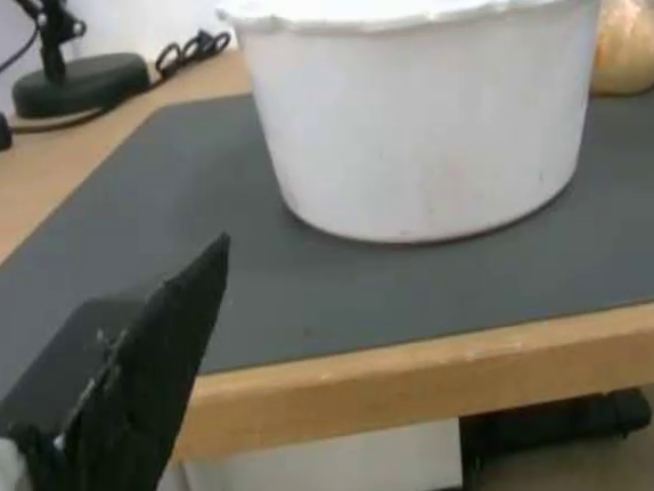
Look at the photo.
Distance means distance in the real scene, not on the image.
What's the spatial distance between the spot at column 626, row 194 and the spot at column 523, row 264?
0.086 meters
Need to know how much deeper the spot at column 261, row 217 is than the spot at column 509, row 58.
0.108 meters
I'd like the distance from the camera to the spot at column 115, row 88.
0.660 meters
